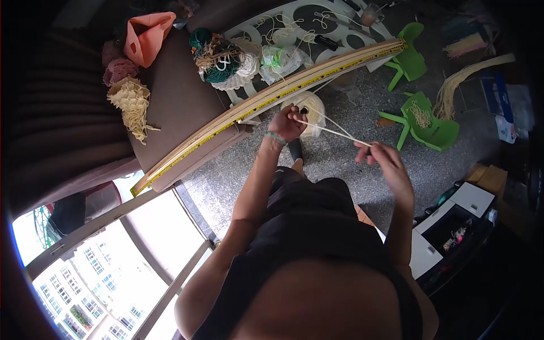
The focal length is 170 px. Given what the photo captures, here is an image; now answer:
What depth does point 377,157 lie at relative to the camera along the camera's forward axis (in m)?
0.256

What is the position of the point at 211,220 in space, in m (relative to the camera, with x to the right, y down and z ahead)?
(-0.507, 0.407, 1.324)

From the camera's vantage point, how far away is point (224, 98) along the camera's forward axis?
2.414ft

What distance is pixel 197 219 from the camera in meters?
1.338

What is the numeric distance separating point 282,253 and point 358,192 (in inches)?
46.20

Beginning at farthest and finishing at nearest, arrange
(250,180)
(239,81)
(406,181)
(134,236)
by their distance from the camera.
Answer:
1. (134,236)
2. (239,81)
3. (250,180)
4. (406,181)

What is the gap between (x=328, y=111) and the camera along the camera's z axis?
1091mm

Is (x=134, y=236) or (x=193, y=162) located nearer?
(x=193, y=162)

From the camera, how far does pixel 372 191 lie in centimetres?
118.1

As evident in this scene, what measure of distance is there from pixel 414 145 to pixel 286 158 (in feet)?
3.438

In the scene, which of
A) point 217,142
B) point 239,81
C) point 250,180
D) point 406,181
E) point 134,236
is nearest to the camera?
point 406,181

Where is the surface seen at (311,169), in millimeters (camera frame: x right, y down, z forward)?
(266, -4, 1196)

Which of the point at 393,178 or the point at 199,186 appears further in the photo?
the point at 199,186

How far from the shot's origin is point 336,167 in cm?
118.1

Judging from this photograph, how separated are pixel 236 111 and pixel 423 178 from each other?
5.136 feet

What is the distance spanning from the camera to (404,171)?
24.1cm

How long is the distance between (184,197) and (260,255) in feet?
4.408

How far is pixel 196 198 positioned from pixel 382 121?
156.2cm

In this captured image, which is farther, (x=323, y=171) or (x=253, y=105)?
(x=323, y=171)

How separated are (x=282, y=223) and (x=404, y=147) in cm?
133.1

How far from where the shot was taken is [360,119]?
1.082 meters

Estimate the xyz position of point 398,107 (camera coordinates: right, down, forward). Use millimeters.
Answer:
(950, -478, 1006)

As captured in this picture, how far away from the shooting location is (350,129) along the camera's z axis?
1109 millimetres
